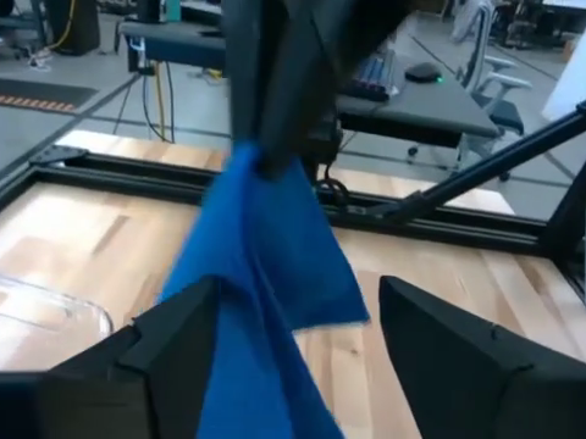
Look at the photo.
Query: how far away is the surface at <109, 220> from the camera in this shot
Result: 0.487 m.
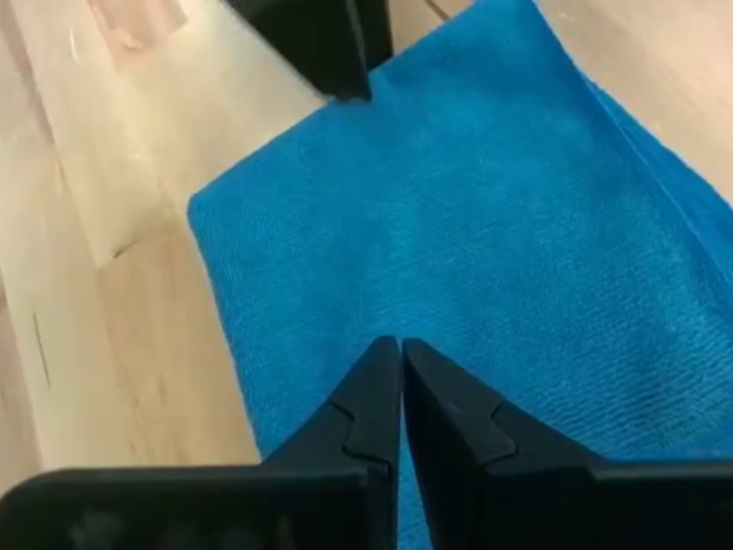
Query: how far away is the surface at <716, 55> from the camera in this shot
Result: 0.156 m.
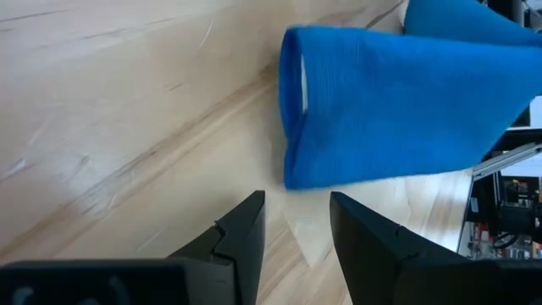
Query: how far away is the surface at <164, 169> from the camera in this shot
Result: 0.087 m.
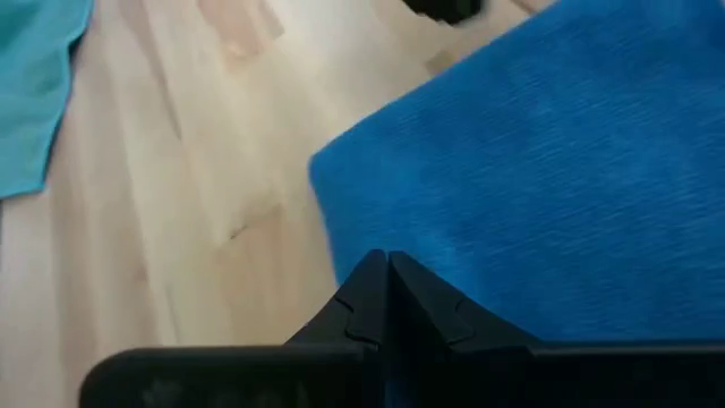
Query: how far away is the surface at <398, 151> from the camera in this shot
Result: 0.136 m.
